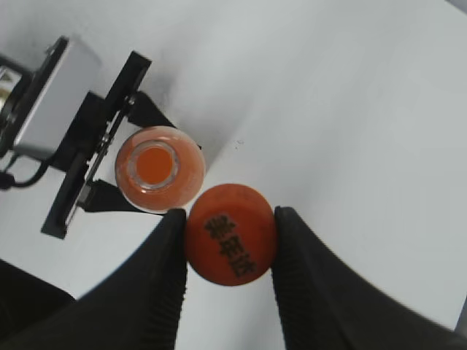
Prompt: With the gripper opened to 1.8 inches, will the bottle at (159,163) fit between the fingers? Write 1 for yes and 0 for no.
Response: 0

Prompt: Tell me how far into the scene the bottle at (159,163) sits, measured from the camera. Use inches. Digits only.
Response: 7.9

